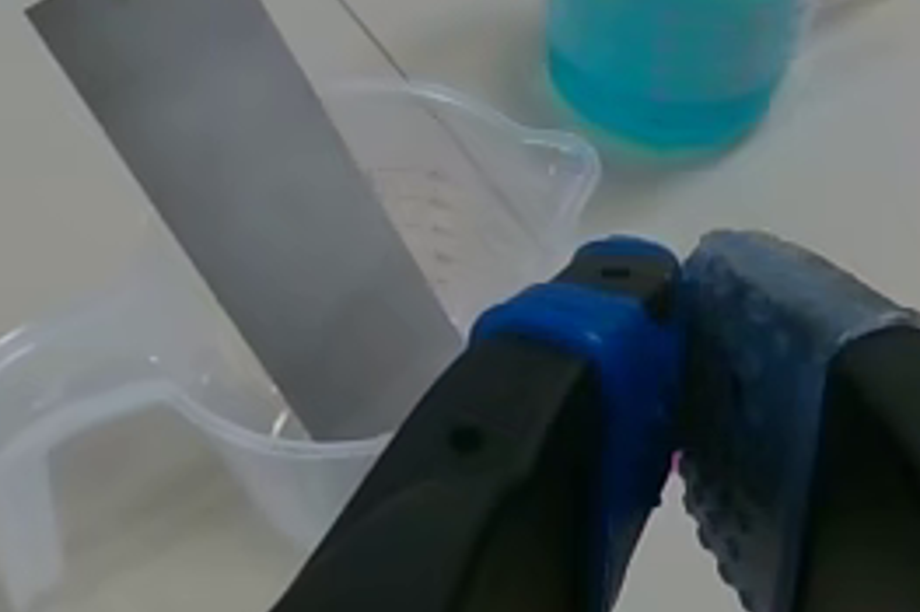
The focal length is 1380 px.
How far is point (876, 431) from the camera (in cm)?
8.1
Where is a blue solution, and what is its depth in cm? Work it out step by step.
Location: (666, 43)
Endpoints: (548, 29), (791, 61)
Apparent size = sqrt((791 - 548)^2 + (61 - 29)^2) = 245 px
True size ≈ 7.0 cm
Depth = focal length * true size / apparent size = 1380 * 7.0 / 245 = 39.4 cm
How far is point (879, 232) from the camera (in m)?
0.390
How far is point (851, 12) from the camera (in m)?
0.443
